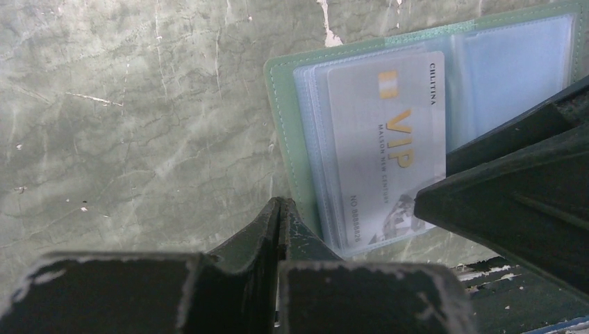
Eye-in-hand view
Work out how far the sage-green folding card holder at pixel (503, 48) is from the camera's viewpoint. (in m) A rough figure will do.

~0.14 m

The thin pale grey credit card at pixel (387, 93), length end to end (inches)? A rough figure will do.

~3 in

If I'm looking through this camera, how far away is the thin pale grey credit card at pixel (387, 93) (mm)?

~130 mm

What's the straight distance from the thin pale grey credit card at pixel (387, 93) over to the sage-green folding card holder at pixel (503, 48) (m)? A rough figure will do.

~0.07 m

